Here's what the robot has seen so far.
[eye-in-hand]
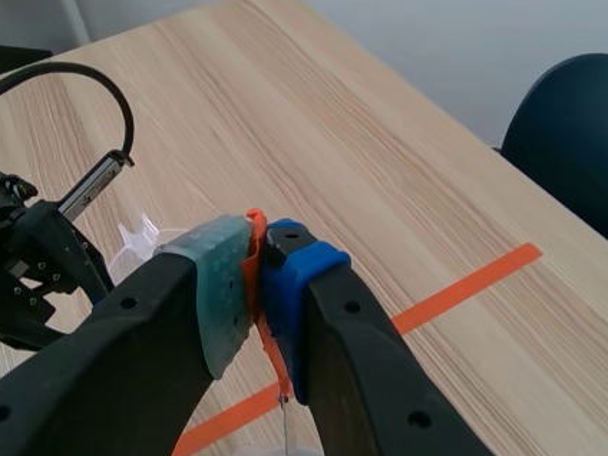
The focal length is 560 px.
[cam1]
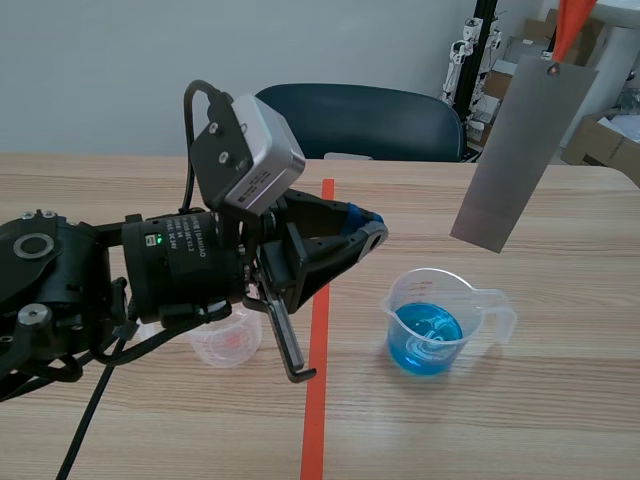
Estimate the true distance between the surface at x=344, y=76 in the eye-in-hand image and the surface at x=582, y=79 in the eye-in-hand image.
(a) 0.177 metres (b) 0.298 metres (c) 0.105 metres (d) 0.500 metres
b

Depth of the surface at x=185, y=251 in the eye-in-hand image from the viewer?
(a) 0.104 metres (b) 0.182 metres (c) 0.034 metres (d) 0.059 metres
a

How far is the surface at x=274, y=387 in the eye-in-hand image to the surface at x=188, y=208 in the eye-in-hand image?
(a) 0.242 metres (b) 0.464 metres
a

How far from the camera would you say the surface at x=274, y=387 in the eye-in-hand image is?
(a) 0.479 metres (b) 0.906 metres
a

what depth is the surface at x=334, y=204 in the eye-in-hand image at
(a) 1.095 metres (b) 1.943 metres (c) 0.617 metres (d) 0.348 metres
c

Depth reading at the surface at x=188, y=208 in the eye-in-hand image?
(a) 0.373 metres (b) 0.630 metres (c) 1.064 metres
b

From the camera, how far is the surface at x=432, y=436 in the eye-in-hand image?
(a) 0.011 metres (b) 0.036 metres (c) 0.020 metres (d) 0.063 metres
d

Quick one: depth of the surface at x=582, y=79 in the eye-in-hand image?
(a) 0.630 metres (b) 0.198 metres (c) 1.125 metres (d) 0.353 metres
a

